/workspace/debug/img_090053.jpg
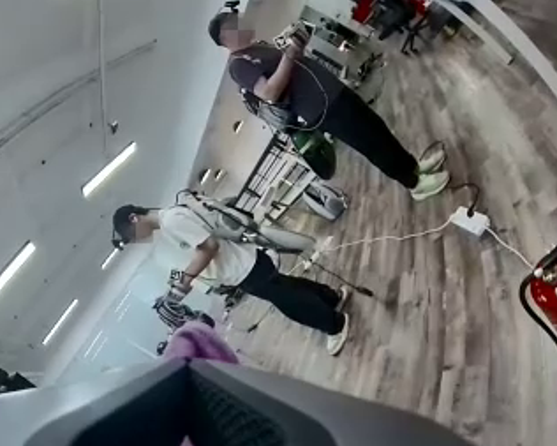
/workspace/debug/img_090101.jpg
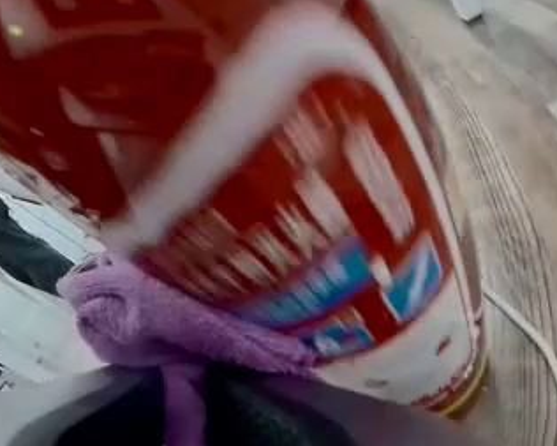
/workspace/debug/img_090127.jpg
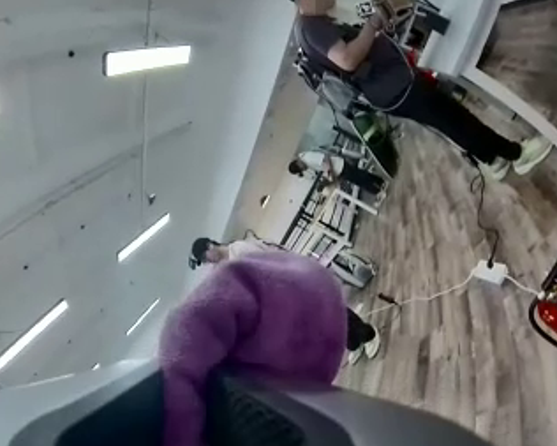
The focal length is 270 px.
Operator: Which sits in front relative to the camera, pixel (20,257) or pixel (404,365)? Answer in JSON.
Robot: {"answer": "pixel (404,365)"}
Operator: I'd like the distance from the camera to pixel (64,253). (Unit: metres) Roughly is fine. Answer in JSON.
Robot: {"answer_m": 2.9}
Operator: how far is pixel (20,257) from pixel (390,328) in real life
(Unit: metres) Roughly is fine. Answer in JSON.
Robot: {"answer_m": 3.8}
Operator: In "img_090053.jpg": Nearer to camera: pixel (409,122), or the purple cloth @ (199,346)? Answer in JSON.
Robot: {"answer": "purple cloth @ (199,346)"}
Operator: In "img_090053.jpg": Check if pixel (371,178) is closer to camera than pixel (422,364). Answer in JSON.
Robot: {"answer": false}
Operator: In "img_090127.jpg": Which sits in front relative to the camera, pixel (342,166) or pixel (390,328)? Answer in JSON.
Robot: {"answer": "pixel (390,328)"}
